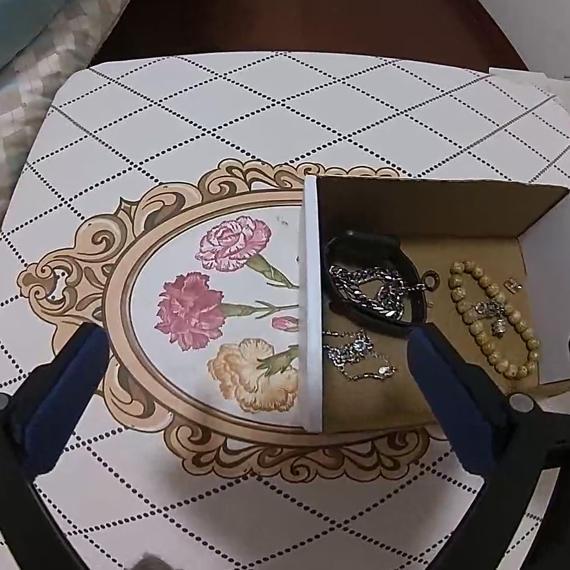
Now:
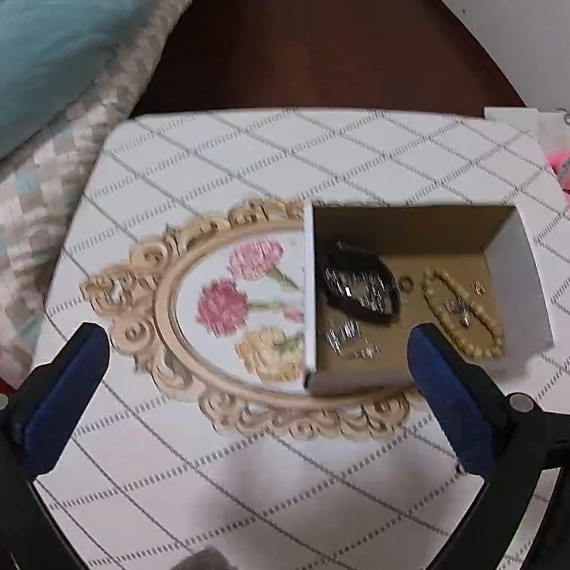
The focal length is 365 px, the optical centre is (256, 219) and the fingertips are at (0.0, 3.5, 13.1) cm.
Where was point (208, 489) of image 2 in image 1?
[183, 537]
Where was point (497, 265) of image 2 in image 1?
[535, 257]
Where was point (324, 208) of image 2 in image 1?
[327, 179]
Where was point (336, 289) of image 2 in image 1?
[343, 290]
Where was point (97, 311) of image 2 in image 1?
[36, 312]
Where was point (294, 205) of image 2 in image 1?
[285, 170]
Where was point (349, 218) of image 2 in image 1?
[362, 195]
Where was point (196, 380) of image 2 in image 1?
[159, 407]
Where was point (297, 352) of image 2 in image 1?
[290, 373]
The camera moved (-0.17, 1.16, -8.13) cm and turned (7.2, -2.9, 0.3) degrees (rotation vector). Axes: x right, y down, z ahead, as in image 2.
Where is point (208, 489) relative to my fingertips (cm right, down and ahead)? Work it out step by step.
Match in image 1: (183, 537)
Lens distortion: too large to triangulate
Estimated depth: about 21.0 cm
Right of the camera: about -3.4 cm
Down from the camera: about 19.7 cm
From the fingertips = (right, down, depth) - fingertips = (-3.4, 19.7, 21.0) - (0.0, 3.5, 13.1) = (-3.4, 16.2, 7.9) cm
Would the fingertips close on that exact spot? no
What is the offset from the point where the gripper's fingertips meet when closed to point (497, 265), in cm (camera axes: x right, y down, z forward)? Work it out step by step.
Match in image 1: (535, 257)
Lens distortion: too large to triangulate
Estimated depth: about 26.9 cm
Right of the camera: about 21.3 cm
Down from the camera: about 4.1 cm
From the fingertips = (right, down, depth) - fingertips = (21.3, 4.1, 26.9) - (0.0, 3.5, 13.1) = (21.3, 0.6, 13.8) cm
Would the fingertips close on that exact spot? no
